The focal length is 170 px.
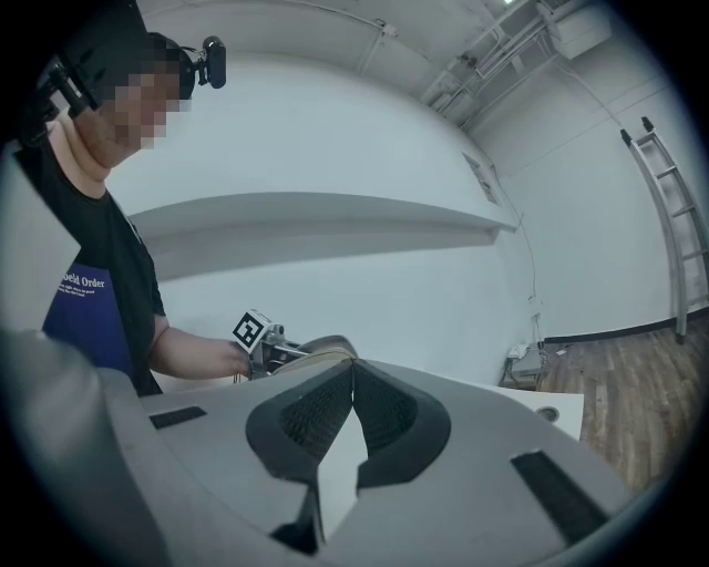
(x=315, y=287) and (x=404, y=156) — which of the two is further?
(x=404, y=156)

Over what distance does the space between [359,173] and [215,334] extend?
0.794m

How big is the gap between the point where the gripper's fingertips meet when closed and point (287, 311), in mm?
491

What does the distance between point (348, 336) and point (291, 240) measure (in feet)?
1.396

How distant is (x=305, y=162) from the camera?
1.682ft

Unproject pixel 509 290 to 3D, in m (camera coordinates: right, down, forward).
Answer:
(1.575, 0.108, 1.333)

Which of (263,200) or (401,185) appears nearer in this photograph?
(263,200)

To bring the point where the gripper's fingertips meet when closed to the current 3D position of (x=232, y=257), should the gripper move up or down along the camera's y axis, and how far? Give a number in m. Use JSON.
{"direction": "up", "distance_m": 0.133}

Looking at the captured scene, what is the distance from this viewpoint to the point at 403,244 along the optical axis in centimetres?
84.5

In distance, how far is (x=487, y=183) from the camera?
56.81 inches

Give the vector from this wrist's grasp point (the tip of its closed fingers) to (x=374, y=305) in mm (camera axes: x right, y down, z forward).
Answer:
(94, 52, 583)

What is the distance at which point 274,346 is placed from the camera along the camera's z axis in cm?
27.8

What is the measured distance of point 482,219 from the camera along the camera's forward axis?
1.111 m

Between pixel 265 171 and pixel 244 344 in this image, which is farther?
pixel 265 171

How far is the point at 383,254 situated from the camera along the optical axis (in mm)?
774

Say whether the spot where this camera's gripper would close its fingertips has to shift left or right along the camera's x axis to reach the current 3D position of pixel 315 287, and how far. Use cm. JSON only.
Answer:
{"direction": "left", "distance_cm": 13.7}

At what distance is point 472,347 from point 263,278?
1.229 metres

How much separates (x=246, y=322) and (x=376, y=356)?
20.37 inches

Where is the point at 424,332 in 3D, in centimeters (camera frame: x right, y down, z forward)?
(34.8, 26.0, 76.6)

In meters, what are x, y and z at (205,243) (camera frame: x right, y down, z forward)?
(-0.541, -0.135, 0.480)

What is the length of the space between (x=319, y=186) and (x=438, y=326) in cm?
85.0

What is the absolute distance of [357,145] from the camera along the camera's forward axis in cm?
64.0

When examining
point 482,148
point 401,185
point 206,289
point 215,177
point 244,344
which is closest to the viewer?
point 244,344

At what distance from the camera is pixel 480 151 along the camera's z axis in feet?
5.704

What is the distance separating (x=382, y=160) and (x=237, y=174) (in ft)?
2.047

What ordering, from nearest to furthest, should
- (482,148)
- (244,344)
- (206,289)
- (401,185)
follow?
(244,344), (206,289), (401,185), (482,148)

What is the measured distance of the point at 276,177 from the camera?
1.509ft
